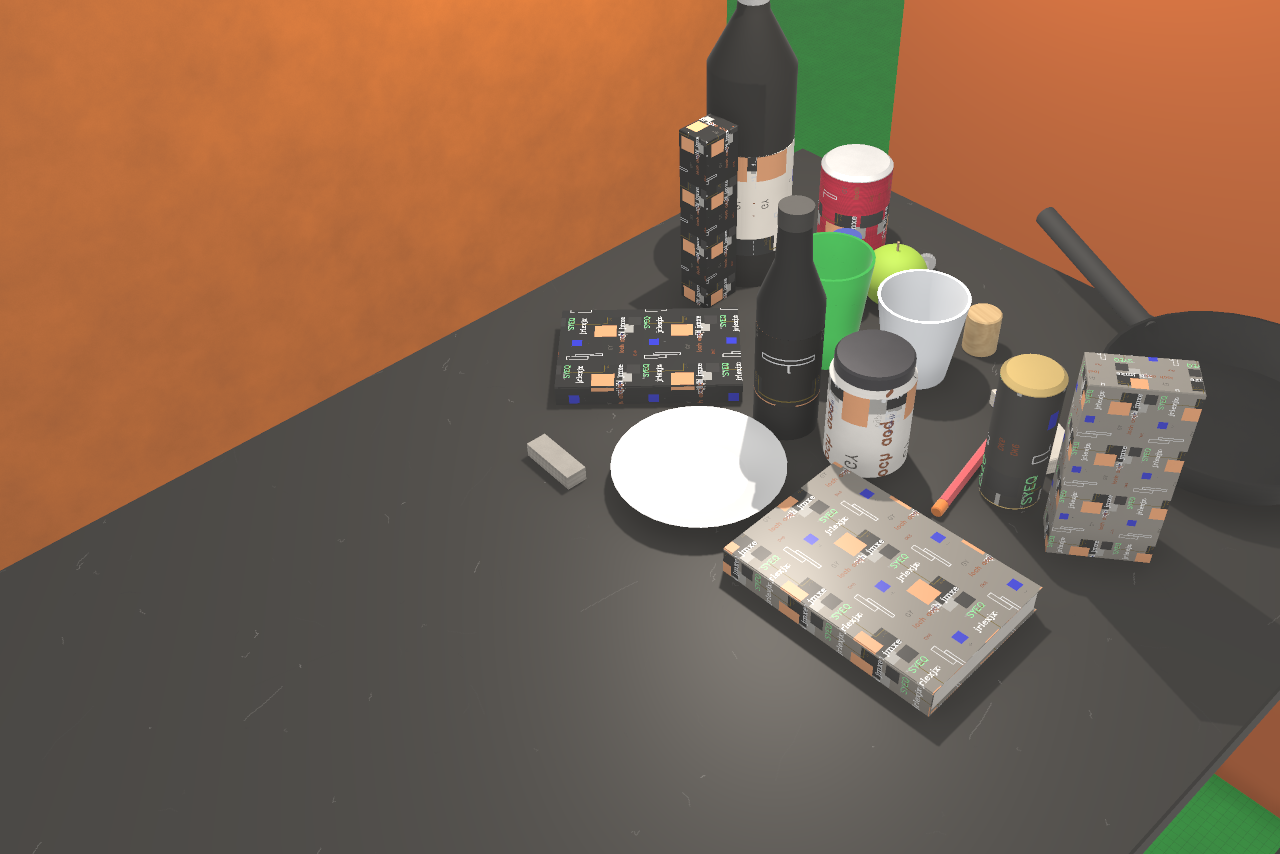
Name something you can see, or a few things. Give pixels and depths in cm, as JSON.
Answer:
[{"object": "bottle", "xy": [790, 328], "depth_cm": 108.3}, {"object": "jar", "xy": [870, 402], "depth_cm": 106.3}]

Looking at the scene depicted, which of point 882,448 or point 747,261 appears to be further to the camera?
point 747,261

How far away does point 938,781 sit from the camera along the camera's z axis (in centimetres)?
89.9

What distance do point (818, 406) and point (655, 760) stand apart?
391mm

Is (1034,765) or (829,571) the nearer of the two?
(1034,765)

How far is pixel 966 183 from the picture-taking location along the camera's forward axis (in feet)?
5.371

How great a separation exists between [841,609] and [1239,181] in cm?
72.5

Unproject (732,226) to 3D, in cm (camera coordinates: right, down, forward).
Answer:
(9.3, -20.1, 128.3)

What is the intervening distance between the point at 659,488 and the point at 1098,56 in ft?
2.398

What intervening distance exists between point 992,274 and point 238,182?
30.31 inches

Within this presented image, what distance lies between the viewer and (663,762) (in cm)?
91.9

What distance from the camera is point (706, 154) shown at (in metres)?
1.200

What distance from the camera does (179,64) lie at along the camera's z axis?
3.691 ft

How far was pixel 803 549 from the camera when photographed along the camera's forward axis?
1.031m

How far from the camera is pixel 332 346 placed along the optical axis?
1399 mm

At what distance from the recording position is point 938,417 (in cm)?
118.4

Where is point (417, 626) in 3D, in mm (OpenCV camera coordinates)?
(-178, 159, 1020)

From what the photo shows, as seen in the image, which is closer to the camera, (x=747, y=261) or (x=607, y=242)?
(x=747, y=261)
